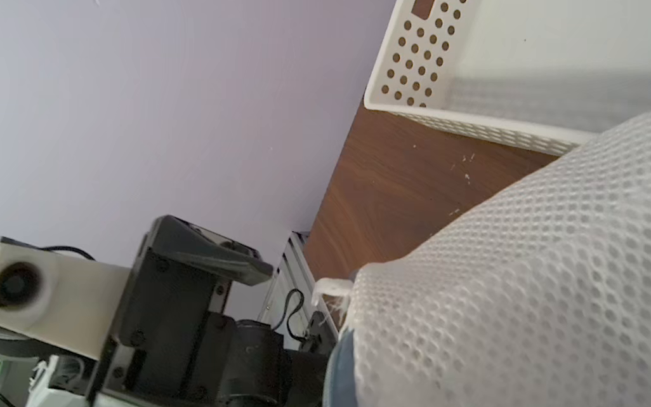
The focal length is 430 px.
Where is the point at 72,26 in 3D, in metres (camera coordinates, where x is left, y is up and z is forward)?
(0.340, 0.222, 0.577)

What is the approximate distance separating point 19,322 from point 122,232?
545mm

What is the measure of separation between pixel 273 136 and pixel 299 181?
0.284 ft

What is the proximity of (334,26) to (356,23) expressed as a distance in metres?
0.036

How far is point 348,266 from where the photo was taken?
1.794 feet

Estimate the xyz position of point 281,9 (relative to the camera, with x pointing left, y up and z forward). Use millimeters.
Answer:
(63, 263, 627)

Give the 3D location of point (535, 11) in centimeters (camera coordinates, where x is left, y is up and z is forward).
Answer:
(-17.6, 15.0, 36.2)

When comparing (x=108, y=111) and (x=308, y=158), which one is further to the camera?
(x=308, y=158)

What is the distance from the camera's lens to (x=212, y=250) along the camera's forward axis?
0.222 meters

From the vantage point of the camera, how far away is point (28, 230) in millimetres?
659

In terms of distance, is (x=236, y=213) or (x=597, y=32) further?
(x=236, y=213)

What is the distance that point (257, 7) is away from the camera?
61.9cm

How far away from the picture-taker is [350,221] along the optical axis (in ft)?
1.880

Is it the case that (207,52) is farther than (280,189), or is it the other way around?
(280,189)

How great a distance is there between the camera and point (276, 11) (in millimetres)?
627

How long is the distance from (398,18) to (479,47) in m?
0.082

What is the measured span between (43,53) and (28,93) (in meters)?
0.057

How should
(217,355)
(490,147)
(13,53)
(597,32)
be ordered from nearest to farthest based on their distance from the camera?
(217,355) → (597,32) → (490,147) → (13,53)

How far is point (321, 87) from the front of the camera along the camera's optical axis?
0.683 m

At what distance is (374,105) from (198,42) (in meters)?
0.346

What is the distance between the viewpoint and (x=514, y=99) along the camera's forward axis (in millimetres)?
356

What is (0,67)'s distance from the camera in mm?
574

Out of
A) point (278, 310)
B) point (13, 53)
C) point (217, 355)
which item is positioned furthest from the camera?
point (278, 310)
